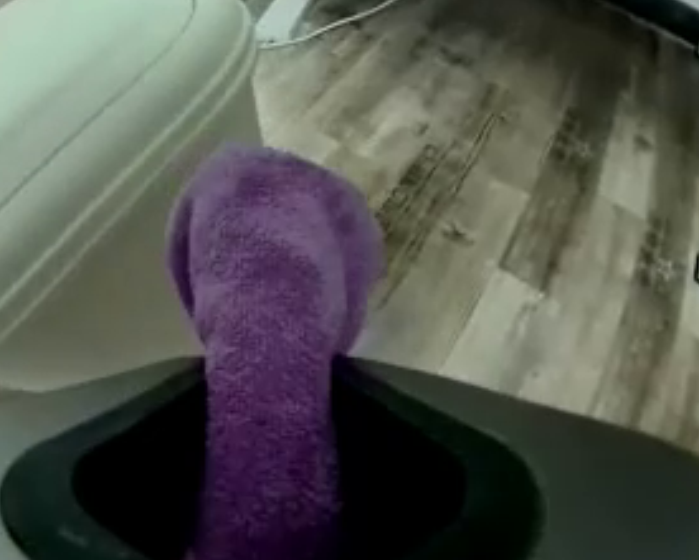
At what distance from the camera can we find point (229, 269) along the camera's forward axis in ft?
0.32

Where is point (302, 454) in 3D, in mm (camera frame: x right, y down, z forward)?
(-9, 39, 85)

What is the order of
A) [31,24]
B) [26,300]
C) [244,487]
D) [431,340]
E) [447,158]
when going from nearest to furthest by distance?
1. [244,487]
2. [26,300]
3. [31,24]
4. [431,340]
5. [447,158]

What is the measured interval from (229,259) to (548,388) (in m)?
0.51

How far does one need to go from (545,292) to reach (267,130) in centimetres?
50.7

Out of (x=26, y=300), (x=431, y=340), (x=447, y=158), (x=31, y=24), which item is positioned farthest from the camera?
(x=447, y=158)

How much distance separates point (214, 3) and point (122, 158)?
10.2cm

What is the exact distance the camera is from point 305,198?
107mm

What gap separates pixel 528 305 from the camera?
0.53 metres

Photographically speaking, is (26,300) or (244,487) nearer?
(244,487)

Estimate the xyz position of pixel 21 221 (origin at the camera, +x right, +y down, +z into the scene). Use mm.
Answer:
(-119, -15, 108)

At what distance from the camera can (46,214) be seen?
11.4 centimetres

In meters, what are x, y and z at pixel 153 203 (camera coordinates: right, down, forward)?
(-0.086, -0.030, 0.151)

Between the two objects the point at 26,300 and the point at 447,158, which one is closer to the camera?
the point at 26,300

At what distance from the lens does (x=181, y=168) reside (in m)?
0.15

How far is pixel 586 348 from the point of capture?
511mm

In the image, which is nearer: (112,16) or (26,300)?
(26,300)

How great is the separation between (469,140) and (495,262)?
21.9cm

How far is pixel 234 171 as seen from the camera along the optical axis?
10.2 cm

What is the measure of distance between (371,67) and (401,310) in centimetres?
47.8

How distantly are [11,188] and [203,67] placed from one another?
99 millimetres

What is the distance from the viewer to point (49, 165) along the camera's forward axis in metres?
0.11

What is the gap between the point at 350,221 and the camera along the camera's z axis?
117 mm
